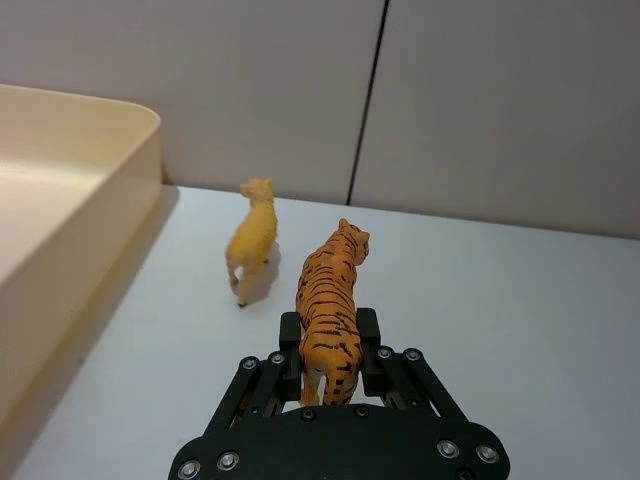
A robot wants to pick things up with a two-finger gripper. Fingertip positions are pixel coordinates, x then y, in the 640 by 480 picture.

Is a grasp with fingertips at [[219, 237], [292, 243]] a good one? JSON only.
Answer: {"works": true}

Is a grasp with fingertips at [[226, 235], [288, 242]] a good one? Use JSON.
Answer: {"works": true}

